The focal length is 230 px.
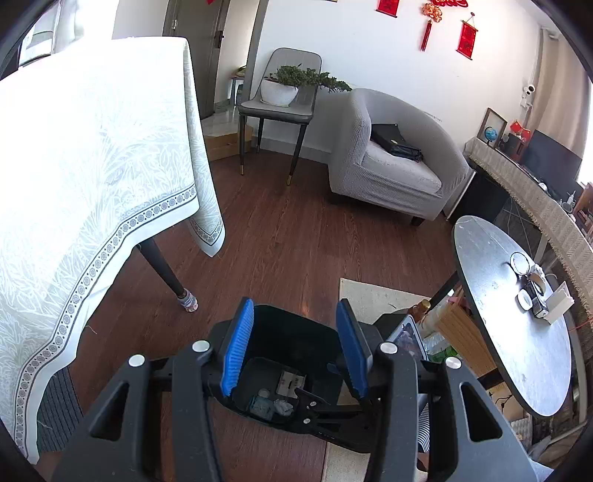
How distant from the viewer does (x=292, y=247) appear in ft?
3.189

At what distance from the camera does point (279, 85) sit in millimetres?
1017

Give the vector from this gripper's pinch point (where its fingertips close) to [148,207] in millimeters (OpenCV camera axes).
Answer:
(-206, -88, 140)

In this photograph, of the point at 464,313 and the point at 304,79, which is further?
the point at 304,79

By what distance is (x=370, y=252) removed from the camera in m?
1.043

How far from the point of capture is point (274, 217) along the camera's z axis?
109.3cm

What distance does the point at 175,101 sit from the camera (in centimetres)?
22.9

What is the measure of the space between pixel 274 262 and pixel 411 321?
28.88 inches

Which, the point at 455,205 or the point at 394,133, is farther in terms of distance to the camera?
the point at 455,205

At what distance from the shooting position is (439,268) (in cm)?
107.0

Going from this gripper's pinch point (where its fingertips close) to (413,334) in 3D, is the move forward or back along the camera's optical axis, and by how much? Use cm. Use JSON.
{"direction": "forward", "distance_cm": 4.6}

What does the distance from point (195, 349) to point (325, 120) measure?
1660 millimetres

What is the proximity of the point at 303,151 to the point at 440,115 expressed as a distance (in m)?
1.118

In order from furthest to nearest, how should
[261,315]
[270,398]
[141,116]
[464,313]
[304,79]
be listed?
[304,79] → [270,398] → [261,315] → [464,313] → [141,116]

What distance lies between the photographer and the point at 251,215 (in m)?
1.069

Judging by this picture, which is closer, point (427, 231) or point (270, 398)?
point (270, 398)

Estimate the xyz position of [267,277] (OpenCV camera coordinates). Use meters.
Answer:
(-0.102, 0.118, 0.833)

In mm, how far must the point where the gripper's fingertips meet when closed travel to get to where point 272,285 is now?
697

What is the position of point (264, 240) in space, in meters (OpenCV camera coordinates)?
(-0.130, -0.024, 0.968)

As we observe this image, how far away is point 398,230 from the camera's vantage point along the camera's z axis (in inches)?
48.36

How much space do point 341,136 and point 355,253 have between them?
60.2 cm

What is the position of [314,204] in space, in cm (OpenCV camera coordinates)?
(11.1, -22.5, 123.4)

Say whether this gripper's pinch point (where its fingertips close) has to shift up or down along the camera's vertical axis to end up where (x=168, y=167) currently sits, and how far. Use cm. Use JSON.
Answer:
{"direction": "up", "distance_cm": 14.5}

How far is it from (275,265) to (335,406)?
0.706 meters

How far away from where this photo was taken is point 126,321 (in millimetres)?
575

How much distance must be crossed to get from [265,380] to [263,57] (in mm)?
1793

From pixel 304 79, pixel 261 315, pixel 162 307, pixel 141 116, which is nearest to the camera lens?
pixel 141 116
